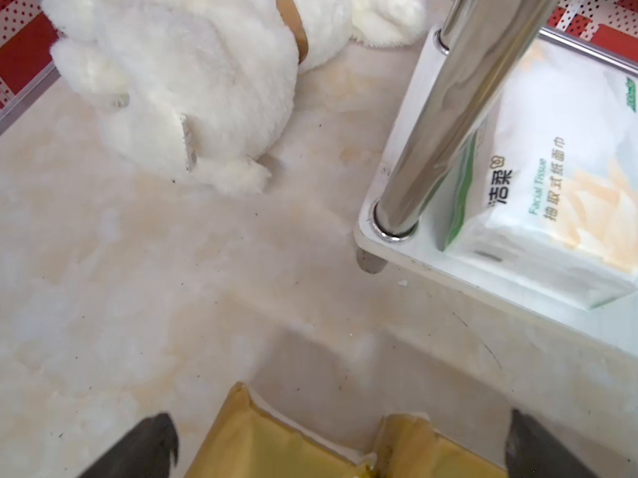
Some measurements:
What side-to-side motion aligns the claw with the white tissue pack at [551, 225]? 10.3 centimeters to the right.
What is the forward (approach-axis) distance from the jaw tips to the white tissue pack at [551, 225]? Approx. 10.2 centimeters.
